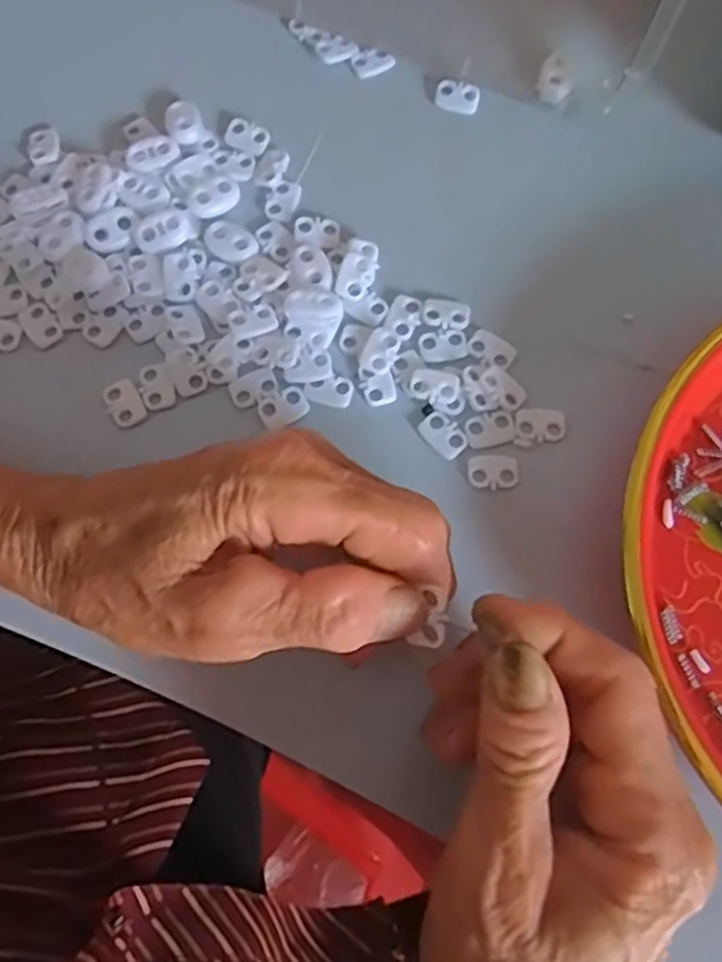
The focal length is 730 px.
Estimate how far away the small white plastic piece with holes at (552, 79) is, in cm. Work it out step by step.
Edges: (556, 52), (545, 104)
Actual size: about 2.2 cm
Apparent size = sqrt((556 - 545)^2 + (104 - 52)^2) = 53 px
Distance = focal length * actual size / apparent size = 730 * 2.2 / 53 = 30.3 cm
